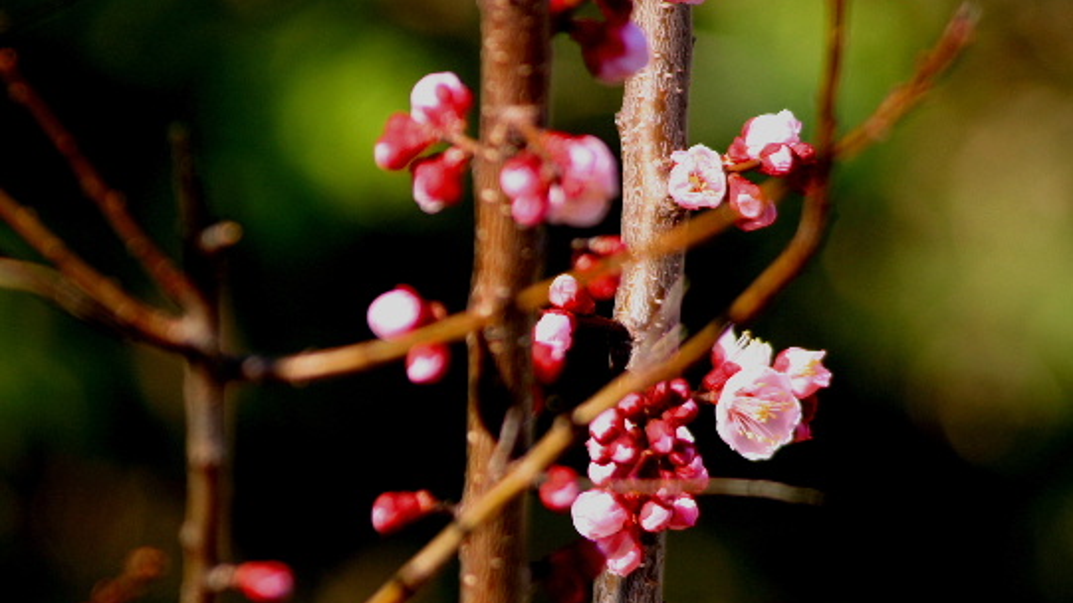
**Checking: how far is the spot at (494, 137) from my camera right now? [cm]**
40.8cm

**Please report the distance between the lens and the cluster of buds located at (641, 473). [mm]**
483mm

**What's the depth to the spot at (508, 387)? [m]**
0.416m

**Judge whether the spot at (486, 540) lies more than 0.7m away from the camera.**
no

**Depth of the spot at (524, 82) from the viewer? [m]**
0.402m

